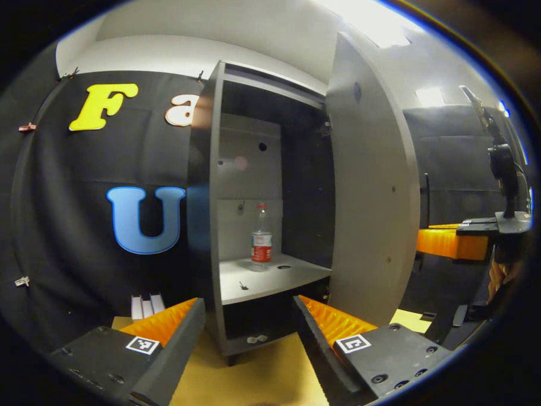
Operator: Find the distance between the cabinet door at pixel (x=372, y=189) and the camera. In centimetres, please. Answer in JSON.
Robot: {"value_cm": 45}
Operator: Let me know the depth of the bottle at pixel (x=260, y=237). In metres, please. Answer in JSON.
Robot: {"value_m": 0.56}
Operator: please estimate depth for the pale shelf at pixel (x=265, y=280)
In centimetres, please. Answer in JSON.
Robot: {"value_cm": 47}
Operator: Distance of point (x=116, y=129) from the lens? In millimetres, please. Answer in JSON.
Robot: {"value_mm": 558}
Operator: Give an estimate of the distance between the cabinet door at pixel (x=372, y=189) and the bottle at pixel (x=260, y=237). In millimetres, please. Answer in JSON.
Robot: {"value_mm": 353}
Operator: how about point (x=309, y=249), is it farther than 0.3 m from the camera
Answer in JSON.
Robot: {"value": true}
